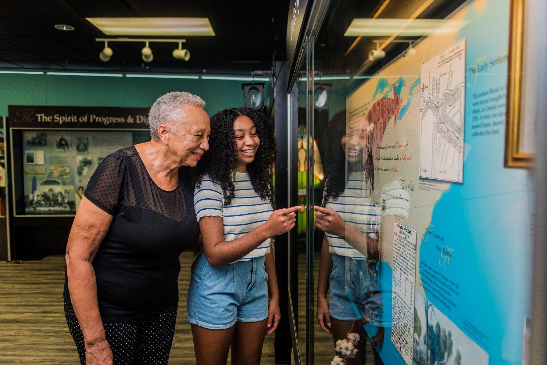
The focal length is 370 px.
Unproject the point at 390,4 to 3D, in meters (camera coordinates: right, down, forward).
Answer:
(0.20, -0.30, 0.63)

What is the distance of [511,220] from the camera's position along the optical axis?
31 centimetres

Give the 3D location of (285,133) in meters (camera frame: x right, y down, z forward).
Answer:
(0.09, -0.35, 2.64)

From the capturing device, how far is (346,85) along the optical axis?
3.15ft

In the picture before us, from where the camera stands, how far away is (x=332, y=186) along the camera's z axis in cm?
113

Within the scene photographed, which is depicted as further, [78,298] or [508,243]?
[78,298]

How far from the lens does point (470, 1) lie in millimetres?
380

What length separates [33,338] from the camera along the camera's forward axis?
323 centimetres

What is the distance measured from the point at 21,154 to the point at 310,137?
6515mm

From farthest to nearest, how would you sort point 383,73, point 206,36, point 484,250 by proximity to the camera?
point 206,36, point 383,73, point 484,250

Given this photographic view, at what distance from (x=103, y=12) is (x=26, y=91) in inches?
158

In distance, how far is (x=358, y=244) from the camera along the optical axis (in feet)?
2.97

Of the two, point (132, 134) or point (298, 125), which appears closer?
point (298, 125)

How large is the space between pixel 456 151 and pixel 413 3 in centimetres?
25

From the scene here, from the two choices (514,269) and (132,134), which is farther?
(132,134)

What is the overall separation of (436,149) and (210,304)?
1220 millimetres

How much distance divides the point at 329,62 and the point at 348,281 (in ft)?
2.10

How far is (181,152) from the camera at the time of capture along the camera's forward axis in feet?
4.48

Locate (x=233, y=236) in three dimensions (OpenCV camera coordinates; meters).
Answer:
(-0.16, 0.22, 1.49)

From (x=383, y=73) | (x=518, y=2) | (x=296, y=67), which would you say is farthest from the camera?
(x=296, y=67)

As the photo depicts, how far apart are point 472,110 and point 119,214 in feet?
3.94

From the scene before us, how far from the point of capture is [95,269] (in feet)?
4.37

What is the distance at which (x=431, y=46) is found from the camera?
0.48m
